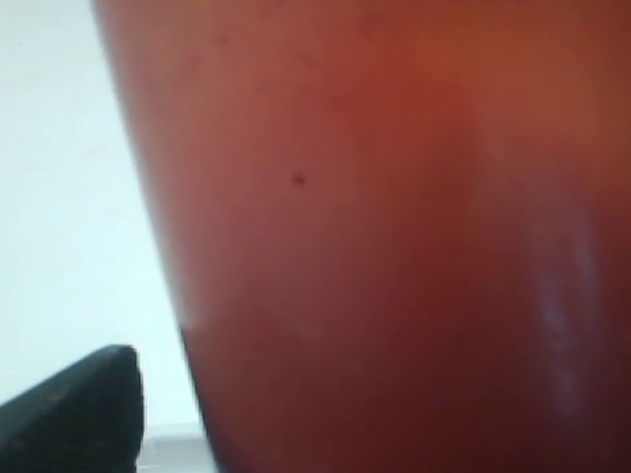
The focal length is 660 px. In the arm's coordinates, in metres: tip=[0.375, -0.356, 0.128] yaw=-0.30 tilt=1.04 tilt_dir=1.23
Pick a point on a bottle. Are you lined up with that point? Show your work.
Bottle: at (410, 147)
Spot straight below the gripper: (414, 413)
Offset right in the image ≈ -0.005 m
Offset up in the image ≈ 0.003 m
Image right, in the arm's axes = (cos(yaw), sin(yaw)) = (cos(-0.30), sin(-0.30)) = (0.955, -0.296)
Image up, in the arm's axes = (-sin(yaw), cos(yaw)) = (0.296, 0.955)
Move = offset right × image right + offset up × image up = -0.005 × (0.955, -0.296) + 0.003 × (0.296, 0.955) = (-0.004, 0.004) m
New position = tip + move = (0.375, -0.356) + (-0.004, 0.004) = (0.371, -0.352) m
Distance to move = √((-0.004)² + 0.004²) = 0.006 m
Lined up (within 0.02 m)? 0.006 < 0.02, so yes
